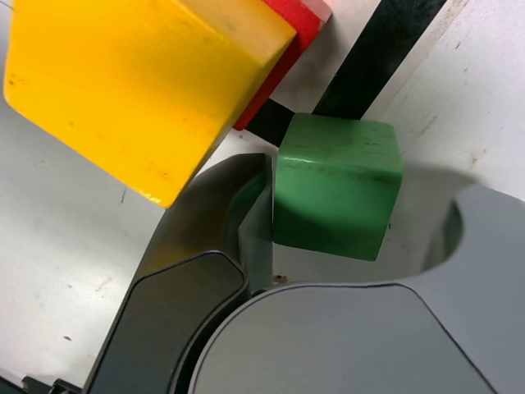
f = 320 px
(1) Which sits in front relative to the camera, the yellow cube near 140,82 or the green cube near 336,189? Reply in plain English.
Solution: Measured from the camera, the closer of the yellow cube near 140,82 and the green cube near 336,189 is the yellow cube.
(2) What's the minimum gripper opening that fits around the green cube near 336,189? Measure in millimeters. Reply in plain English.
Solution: The physical width of the green cube near 336,189 comes out to 36 millimeters.
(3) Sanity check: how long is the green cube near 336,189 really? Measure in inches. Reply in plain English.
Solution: In real life, the green cube near 336,189 is about 2.0 inches long.
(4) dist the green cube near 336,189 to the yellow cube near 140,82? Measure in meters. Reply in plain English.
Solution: A straight line from the green cube near 336,189 to the yellow cube near 140,82 would be 0.063 meters long.
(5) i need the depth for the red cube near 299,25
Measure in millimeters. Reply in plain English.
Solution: The camera sees the red cube near 299,25 at a depth of 79 millimeters.
